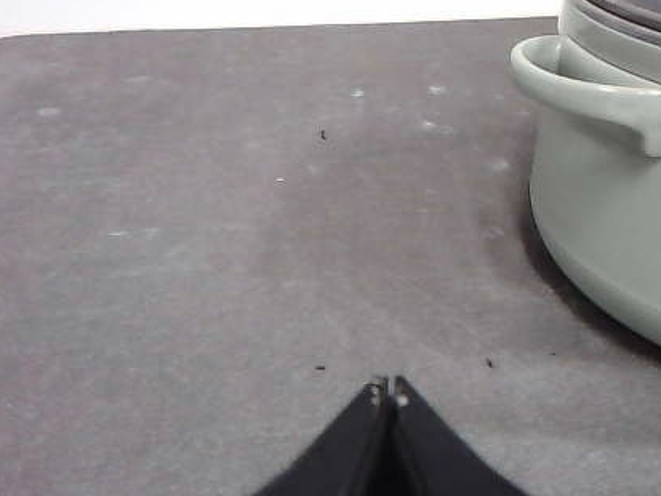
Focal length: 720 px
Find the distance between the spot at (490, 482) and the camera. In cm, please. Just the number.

9.0

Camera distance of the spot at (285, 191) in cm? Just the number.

45.1

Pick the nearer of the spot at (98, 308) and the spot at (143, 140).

spot at (98, 308)

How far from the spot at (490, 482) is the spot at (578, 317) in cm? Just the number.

25.5

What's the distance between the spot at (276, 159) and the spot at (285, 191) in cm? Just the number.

4.7

